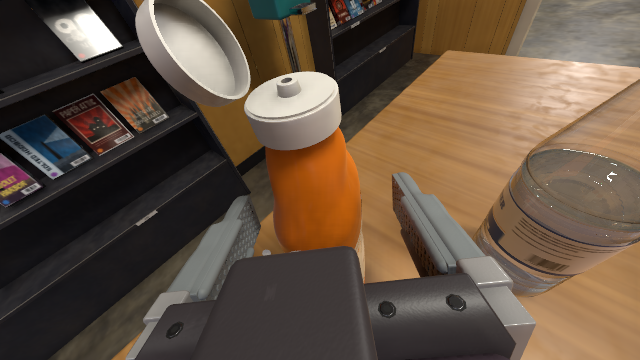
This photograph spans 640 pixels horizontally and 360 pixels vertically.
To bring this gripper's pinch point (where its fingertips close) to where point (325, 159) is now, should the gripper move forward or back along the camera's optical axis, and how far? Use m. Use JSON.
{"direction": "back", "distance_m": 0.057}

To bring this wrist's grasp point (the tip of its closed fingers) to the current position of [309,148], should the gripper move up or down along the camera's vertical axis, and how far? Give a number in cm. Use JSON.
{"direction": "up", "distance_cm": 2.8}

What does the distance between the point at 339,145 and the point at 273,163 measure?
1.24 inches

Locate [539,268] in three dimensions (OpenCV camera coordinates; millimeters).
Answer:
(149, 60, 154)

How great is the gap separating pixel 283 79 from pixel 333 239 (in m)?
0.076

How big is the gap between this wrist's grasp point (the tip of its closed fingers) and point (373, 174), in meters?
0.177

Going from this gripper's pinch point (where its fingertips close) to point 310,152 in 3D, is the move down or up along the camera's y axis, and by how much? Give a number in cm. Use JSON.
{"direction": "up", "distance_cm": 2.7}

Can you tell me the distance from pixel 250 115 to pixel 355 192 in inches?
2.73

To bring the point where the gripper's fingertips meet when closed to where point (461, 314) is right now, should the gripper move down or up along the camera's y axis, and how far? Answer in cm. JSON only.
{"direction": "down", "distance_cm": 1.8}

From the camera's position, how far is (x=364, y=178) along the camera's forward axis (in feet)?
1.033

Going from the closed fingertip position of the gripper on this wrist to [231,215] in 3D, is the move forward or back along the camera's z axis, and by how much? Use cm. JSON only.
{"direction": "back", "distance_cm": 2.3}

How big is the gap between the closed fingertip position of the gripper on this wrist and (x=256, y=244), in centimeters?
15.3

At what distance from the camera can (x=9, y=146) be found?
0.764 m

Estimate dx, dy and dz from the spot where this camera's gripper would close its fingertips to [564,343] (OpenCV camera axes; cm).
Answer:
(18.2, 10.8, 1.4)

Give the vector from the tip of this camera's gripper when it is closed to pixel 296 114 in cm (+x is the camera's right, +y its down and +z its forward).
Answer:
(-1.0, -3.8, -7.6)

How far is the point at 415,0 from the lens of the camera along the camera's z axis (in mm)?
1977

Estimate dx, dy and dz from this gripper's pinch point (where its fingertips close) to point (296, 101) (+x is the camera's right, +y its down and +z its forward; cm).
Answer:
(-1.1, -4.5, -7.0)

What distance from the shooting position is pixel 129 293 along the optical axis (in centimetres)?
110.9

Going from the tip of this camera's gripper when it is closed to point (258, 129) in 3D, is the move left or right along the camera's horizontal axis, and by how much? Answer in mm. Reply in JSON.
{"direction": "left", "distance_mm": 26}

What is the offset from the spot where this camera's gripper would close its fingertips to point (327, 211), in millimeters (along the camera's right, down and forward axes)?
(2, 0, -50)
